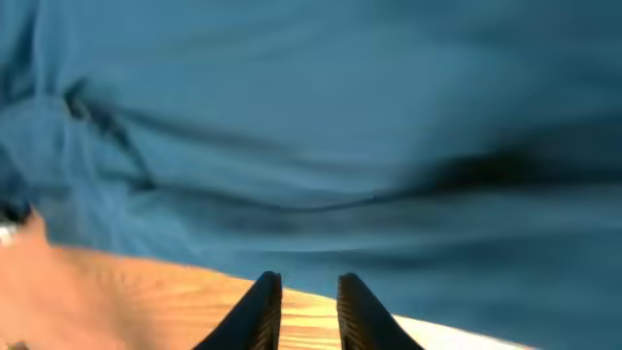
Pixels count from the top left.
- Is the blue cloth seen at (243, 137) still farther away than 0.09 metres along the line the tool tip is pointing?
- yep
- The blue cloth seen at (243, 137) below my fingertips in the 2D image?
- Nope.
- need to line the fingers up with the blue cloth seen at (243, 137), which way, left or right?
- Should be left.
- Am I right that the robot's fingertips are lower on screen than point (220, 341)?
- Nope.
